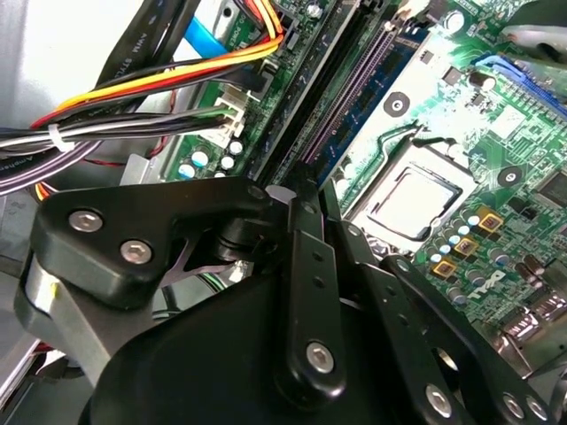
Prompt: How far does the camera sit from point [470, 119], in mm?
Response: I'd estimate 166 millimetres.

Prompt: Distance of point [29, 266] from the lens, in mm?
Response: Depth: 76 millimetres.

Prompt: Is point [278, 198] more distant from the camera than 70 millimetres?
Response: Yes

